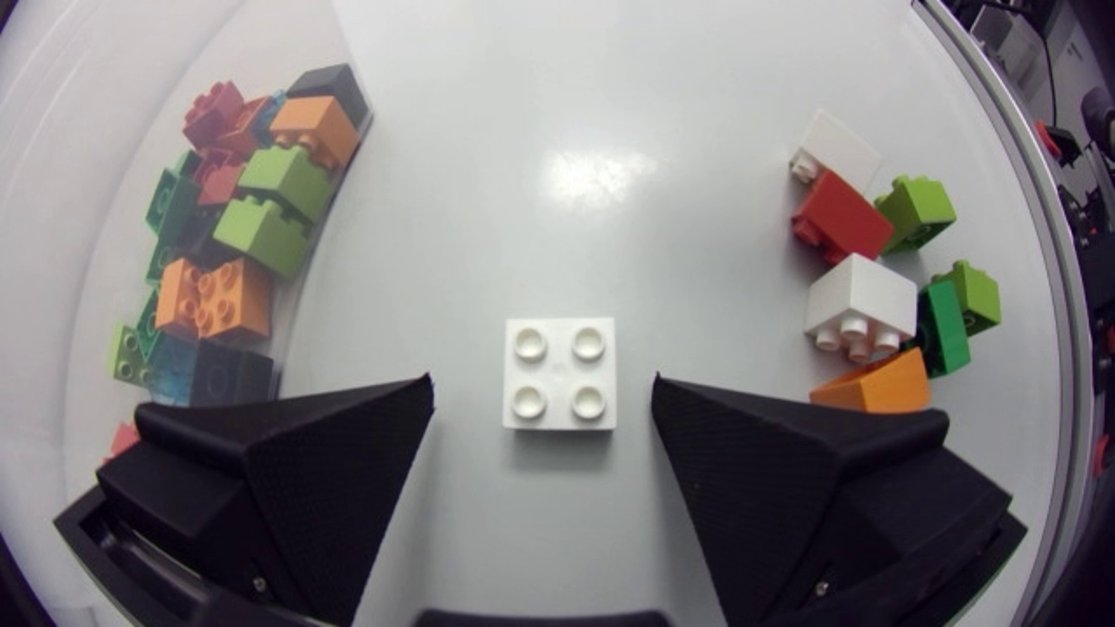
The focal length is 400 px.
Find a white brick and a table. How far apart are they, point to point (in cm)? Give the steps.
White brick: pixel (558, 370), depth: about 10.6 cm
Table: pixel (575, 157), depth: about 15.4 cm
Difference in the image plane: about 7.5 cm
Depth difference = 15.4 - 10.6 = 4.8 cm
Total distance = sqrt(difference in the image plane^2 + depth difference^2) = sqrt(7.5^2 + 4.8^2) = 8.9 cm
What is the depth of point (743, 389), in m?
0.116
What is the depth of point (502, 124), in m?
0.164
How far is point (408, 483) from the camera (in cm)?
11.7
